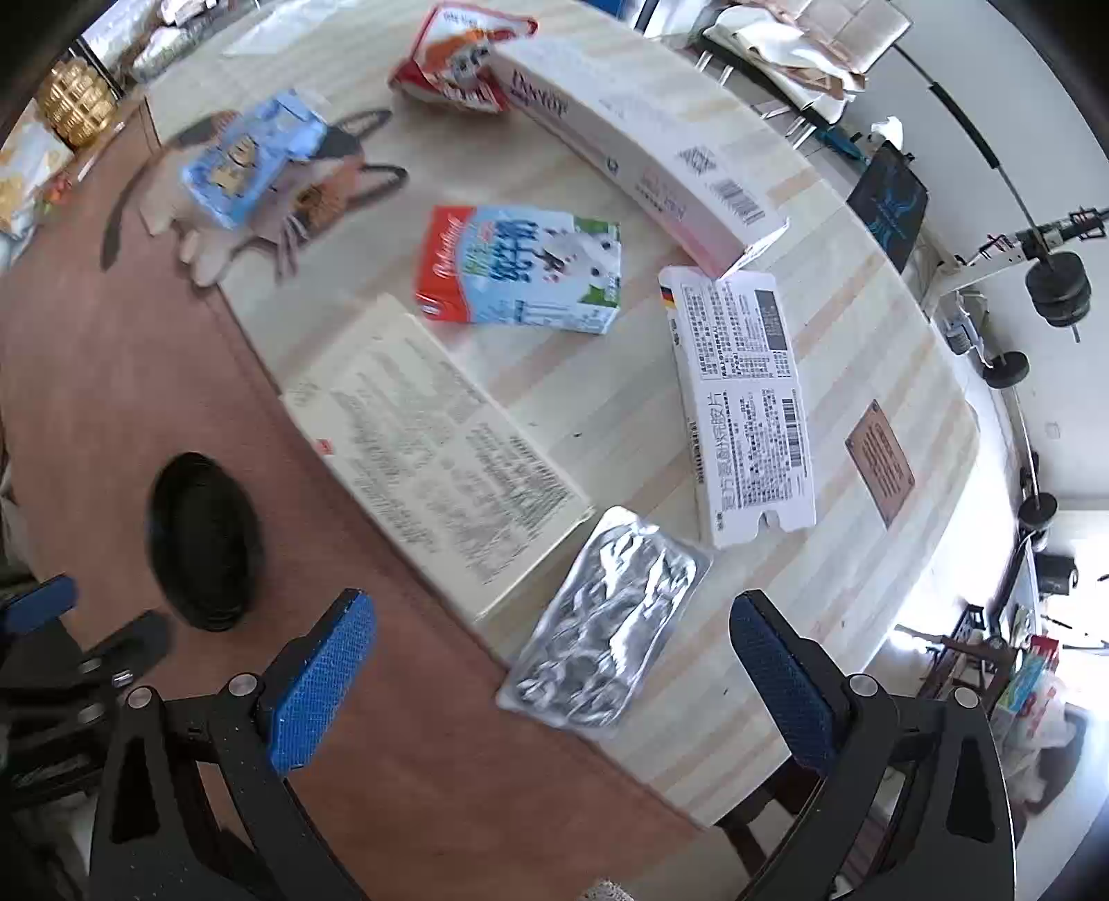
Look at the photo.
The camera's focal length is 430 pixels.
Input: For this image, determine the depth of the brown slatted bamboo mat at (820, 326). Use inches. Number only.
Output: Not in the image.
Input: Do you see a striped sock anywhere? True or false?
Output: False.
Input: Estimate the cream box at (443, 451)'s real width, not how big it looks in the image. Use inches. Number only.
Output: 3.1
Input: Locate the pale striped mat and estimate the distance from the camera (inches).
Output: (866, 554), 8.9 inches
Input: Point to a crinkled foil packet.
Output: (610, 637)
